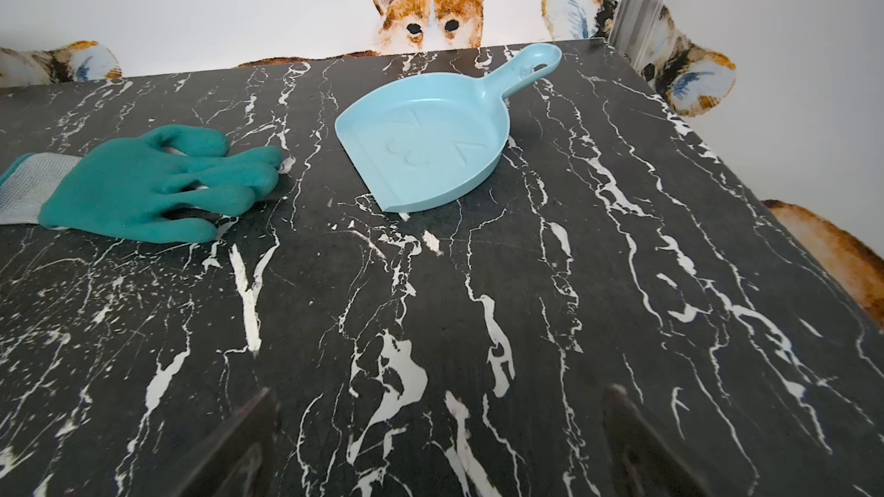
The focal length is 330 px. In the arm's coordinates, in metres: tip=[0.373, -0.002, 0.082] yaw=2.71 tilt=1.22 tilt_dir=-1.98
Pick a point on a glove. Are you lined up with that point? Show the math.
Glove: pixel (109, 192)
Going straight down, the gripper lands at: (451, 457)
Gap right in the picture ≈ -0.242 m
Gap up in the picture ≈ 0.142 m
Picture right, in the arm's axes = (cos(yaw), sin(yaw)) = (cos(2.71), sin(2.71)) = (-0.908, 0.418)
Picture up, in the arm's axes = (-sin(yaw), cos(yaw)) = (-0.418, -0.908)
Move = gap right * picture right + gap up * picture up = -0.242 * (-0.908, 0.418) + 0.142 * (-0.418, -0.908) = (0.160, -0.230) m
New position = tip + move = (0.373, -0.002) + (0.160, -0.230) = (0.533, -0.232) m
Distance to move = sqrt(0.160^2 + (-0.230)^2) = 0.280 m
Lined up (within 0.02 m)? 0.280 >= 0.02, so no
